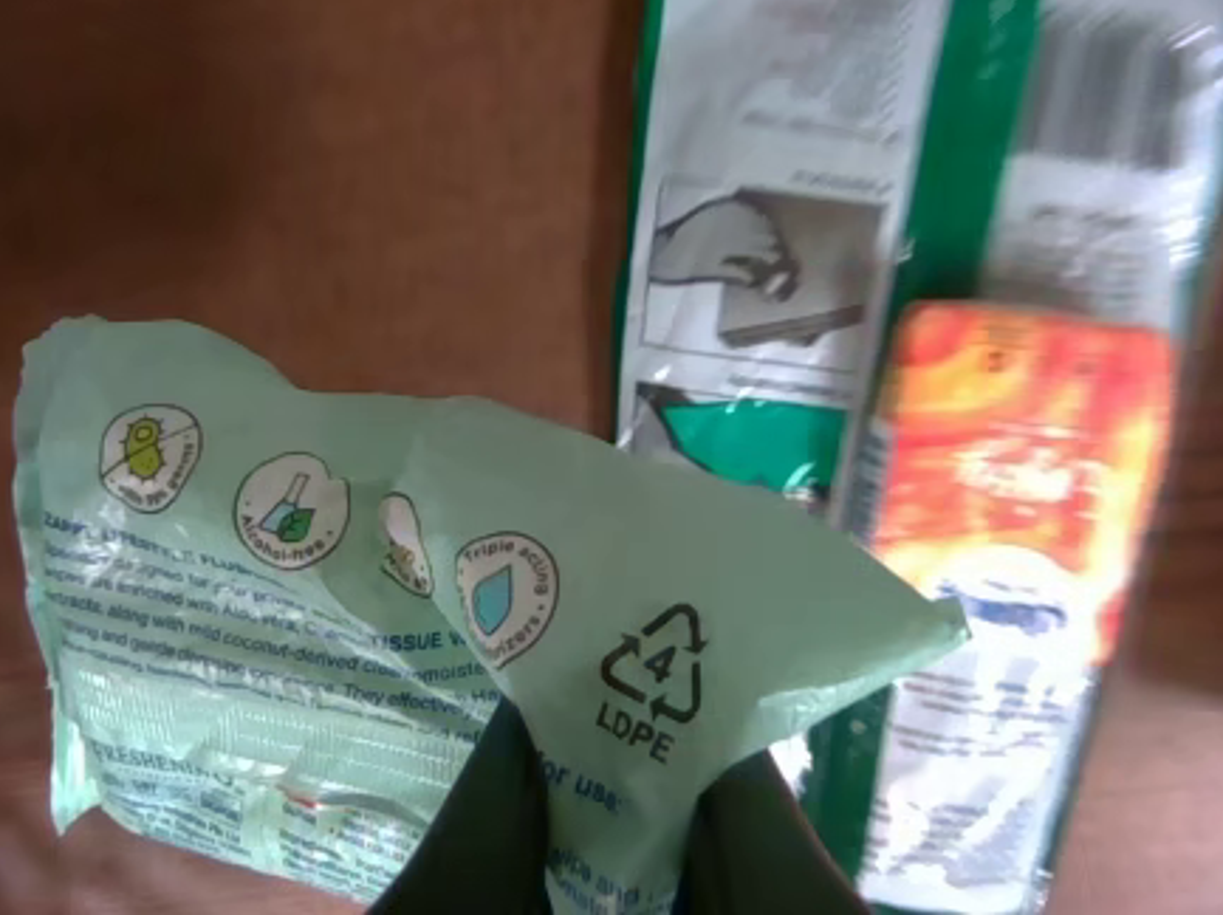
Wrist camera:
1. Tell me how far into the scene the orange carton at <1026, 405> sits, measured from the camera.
~19.1 cm
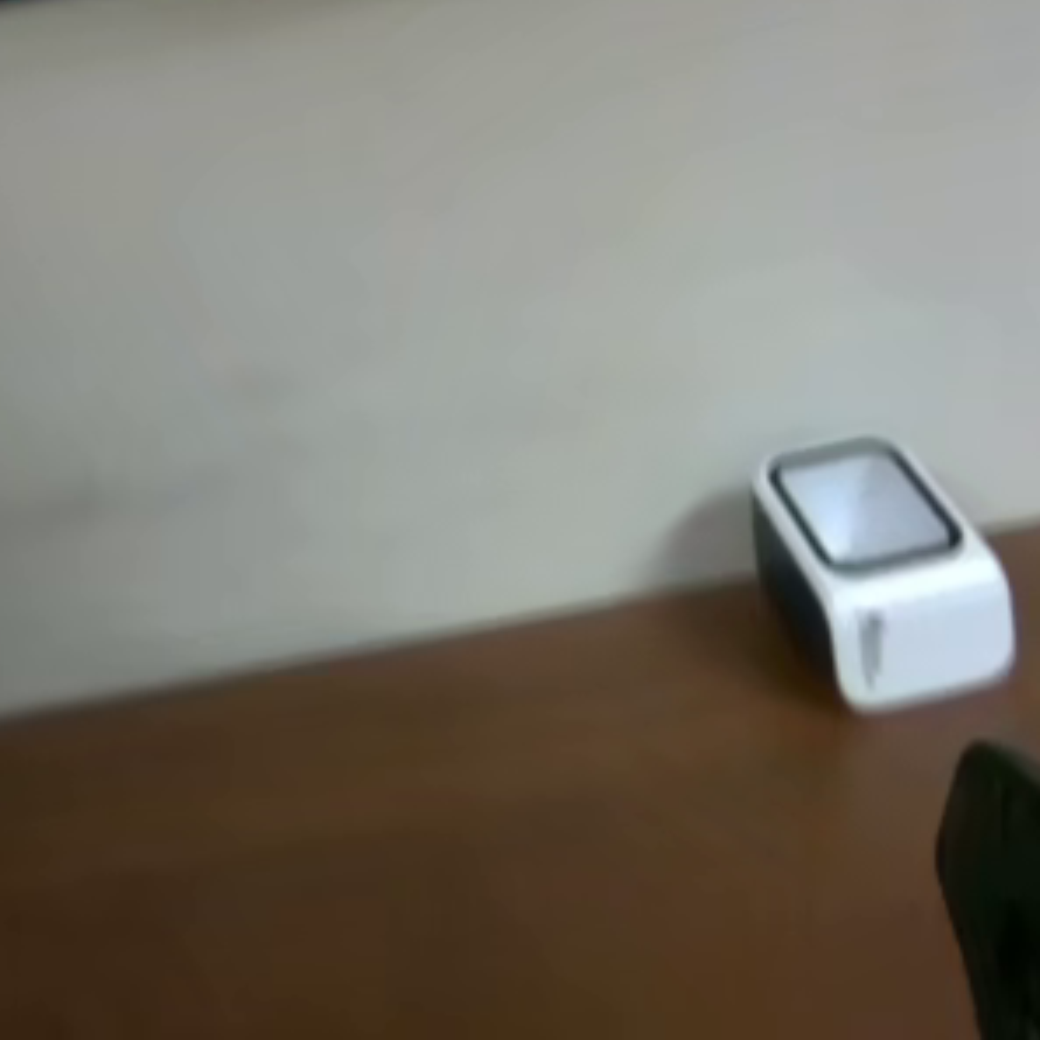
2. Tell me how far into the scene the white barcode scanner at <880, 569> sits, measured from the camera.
~54.2 cm
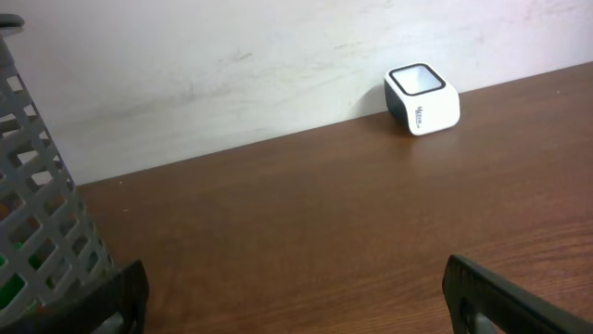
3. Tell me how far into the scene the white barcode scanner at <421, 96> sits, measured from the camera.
~48.8 cm
